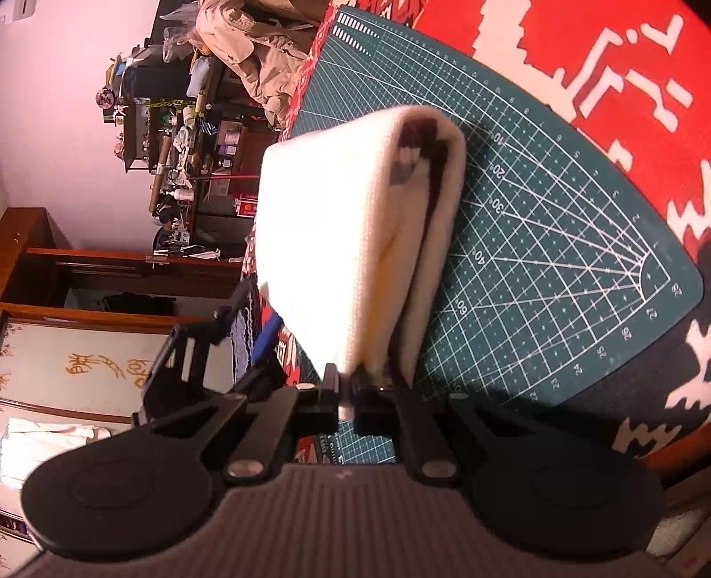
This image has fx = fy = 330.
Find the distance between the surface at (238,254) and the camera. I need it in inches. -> around 95.4 in
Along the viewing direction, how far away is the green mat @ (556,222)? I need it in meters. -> around 0.093 m
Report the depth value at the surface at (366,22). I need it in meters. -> around 0.234 m
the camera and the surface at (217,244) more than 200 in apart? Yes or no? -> no
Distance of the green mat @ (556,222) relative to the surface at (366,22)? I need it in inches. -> around 10.9 in
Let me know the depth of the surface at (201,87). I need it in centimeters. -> around 127.4 cm
